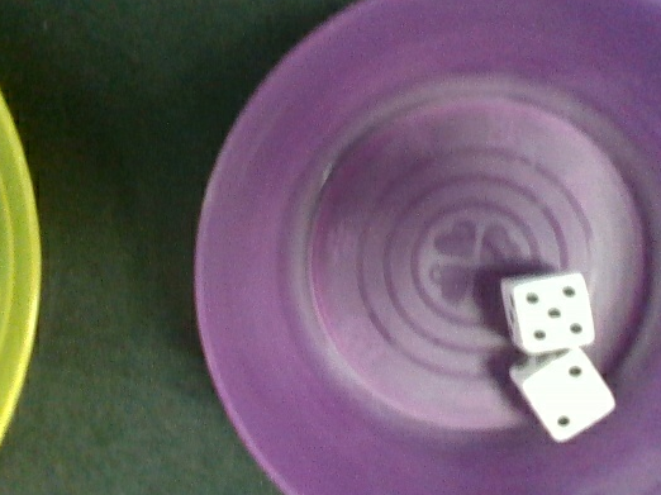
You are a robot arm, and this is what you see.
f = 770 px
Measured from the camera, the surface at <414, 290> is 19 centimeters away.
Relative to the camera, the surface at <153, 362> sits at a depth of 20 centimeters.
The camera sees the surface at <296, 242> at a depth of 19 centimeters.
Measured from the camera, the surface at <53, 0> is 19 centimeters away.
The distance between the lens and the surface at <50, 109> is 19 centimeters.
